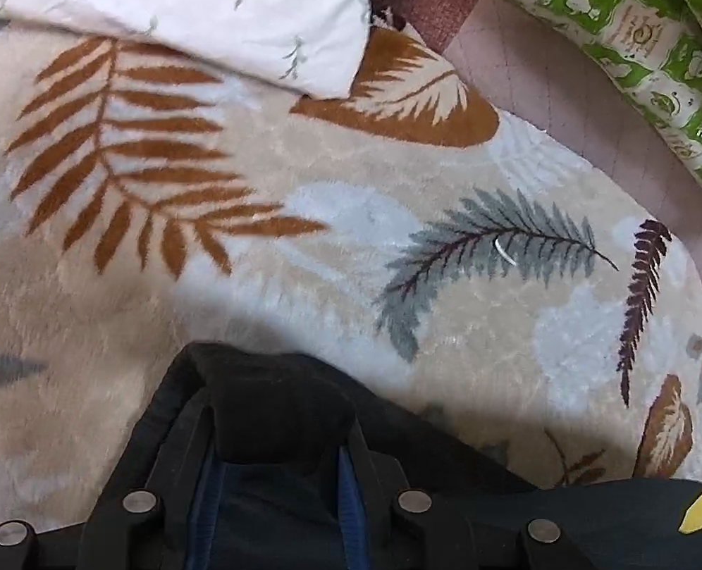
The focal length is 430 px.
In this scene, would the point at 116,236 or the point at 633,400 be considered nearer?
the point at 116,236

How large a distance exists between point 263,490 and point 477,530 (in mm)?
100

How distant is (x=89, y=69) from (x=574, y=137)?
14.71 inches

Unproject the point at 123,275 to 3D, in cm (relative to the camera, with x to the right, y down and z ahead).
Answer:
(-9.6, -0.5, 16.7)

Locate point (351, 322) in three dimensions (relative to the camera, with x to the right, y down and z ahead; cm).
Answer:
(0.0, 1.8, 21.1)

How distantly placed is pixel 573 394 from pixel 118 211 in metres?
0.303

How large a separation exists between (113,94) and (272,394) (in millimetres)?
179

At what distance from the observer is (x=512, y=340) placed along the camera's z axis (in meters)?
0.257

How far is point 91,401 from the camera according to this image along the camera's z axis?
0.484 ft

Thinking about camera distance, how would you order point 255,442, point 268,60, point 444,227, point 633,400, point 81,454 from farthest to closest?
point 633,400, point 444,227, point 268,60, point 81,454, point 255,442

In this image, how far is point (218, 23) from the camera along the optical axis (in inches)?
6.73

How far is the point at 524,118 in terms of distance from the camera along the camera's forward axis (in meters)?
0.335

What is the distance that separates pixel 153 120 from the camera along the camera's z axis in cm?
18.6

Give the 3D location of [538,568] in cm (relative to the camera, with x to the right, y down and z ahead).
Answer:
(3.5, 4.7, 5.8)

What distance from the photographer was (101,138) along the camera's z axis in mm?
173

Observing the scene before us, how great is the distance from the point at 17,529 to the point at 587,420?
0.331m

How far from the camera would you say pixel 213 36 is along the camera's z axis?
0.175 meters

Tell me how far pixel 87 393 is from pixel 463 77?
33.6 cm

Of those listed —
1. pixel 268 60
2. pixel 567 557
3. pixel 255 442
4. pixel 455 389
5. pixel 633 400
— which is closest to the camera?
pixel 567 557

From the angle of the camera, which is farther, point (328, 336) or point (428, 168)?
point (428, 168)

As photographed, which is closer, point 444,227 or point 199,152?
point 199,152

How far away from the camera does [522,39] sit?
10.67 inches

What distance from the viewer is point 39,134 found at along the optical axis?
16.0cm
